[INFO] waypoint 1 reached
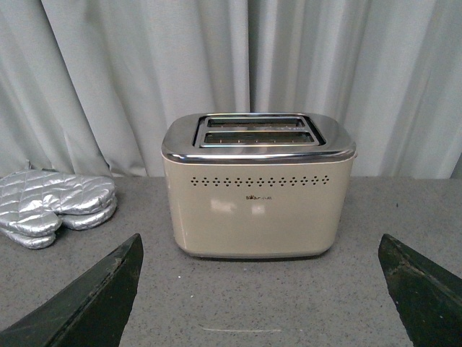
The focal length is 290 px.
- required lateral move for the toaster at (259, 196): right
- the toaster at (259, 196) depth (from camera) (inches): 14.2
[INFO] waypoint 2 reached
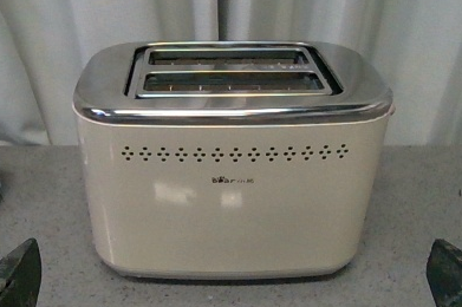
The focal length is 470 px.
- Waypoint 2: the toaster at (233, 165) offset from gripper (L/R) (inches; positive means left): -1.0
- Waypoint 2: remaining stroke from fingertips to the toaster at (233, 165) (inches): 8.8
